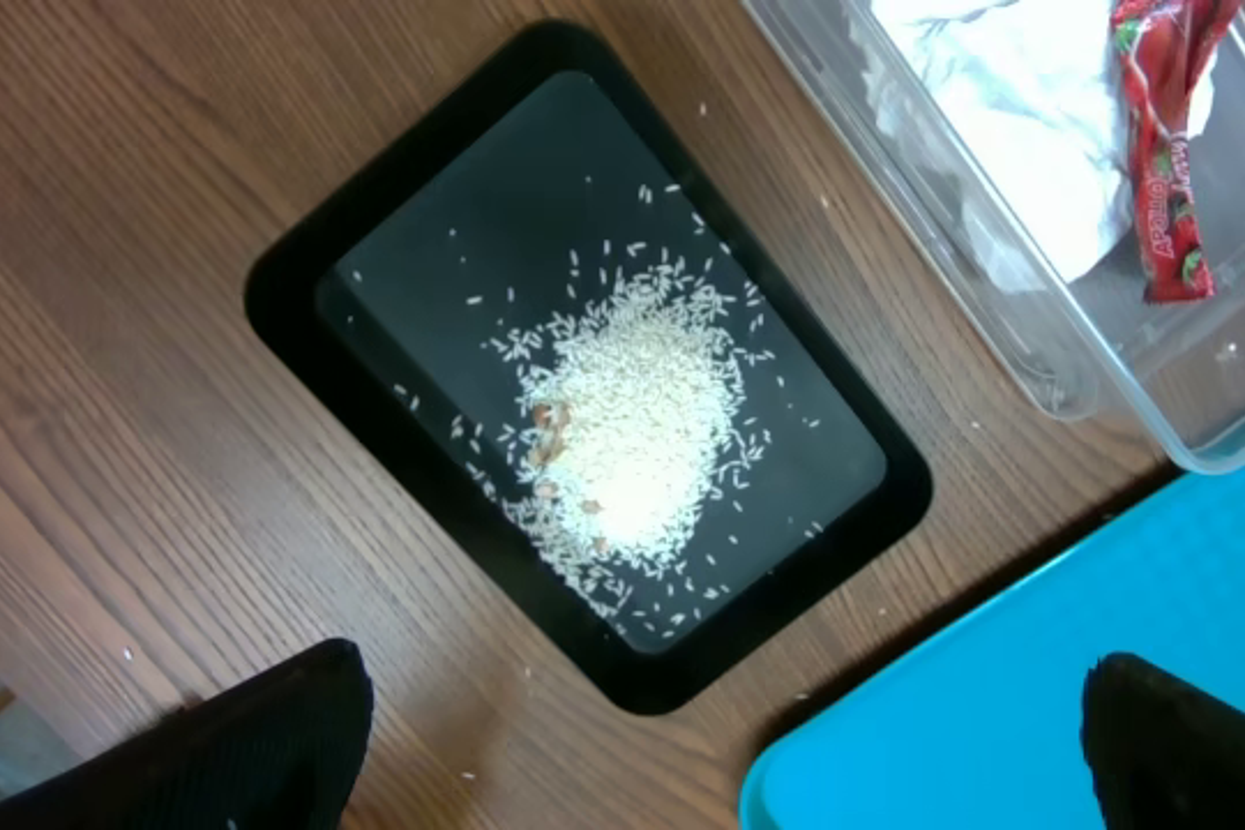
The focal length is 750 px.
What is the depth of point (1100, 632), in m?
0.412
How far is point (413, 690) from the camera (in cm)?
38.9
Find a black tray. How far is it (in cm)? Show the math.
Pixel: (501, 192)
Edges: (394, 145), (796, 615)
Span in the image = √((796 − 394)² + (615 − 145)²) = 618 px
Actual span ≈ 29.5 cm
Distance from the camera = focal length × actual span / span in the image = 750 × 29.5 / 618 = 35.8 cm
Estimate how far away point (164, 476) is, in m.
0.357
